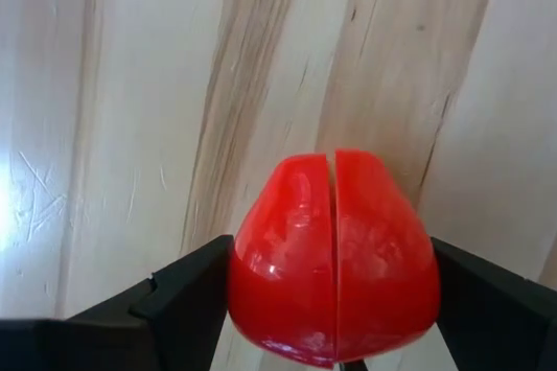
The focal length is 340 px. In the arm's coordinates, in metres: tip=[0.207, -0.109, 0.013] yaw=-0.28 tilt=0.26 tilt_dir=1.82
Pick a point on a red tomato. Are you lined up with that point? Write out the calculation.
Red tomato: pixel (332, 280)
Going straight down, the gripper lands at: (326, 250)
Offset right in the image ≈ 0.002 m
Offset up in the image ≈ 0.003 m
Image right, in the arm's axes = (cos(yaw), sin(yaw)) = (cos(-0.28), sin(-0.28)) = (0.961, -0.276)
Image up, in the arm's axes = (-sin(yaw), cos(yaw)) = (0.276, 0.961)
Move = offset right * image right + offset up * image up = 0.002 * (0.961, -0.276) + 0.003 * (0.276, 0.961) = (0.003, 0.002) m
Goal = tip + move = (0.207, -0.109) + (0.003, 0.002) = (0.210, -0.107) m
Length of the move = sqrt(0.003^2 + 0.002^2) = 0.004 m
Lined up (within 0.02 m)? 0.004 < 0.02, so yes
